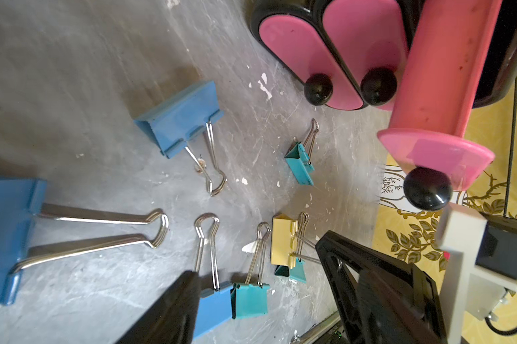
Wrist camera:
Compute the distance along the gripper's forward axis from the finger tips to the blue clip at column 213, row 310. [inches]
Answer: 1.7 inches
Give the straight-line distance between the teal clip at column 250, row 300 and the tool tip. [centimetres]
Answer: 14.2 centimetres
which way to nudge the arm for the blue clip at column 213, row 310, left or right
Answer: Left
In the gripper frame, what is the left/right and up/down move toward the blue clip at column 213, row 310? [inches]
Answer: Left: 1.9 inches; down: 3.5 inches
